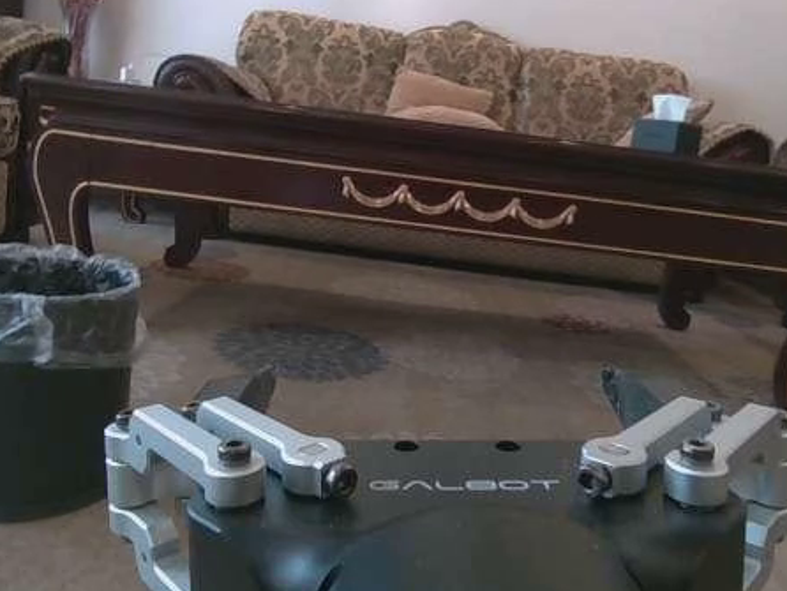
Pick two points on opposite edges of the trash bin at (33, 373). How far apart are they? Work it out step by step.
True size: about 33.8 cm
Opposite edges: (31, 248), (36, 518)
Apparent size = sqrt((36 - 31)^2 + (518 - 248)^2) = 270 px
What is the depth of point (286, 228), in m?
2.550
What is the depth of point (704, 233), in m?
1.357
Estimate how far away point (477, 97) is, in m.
3.087
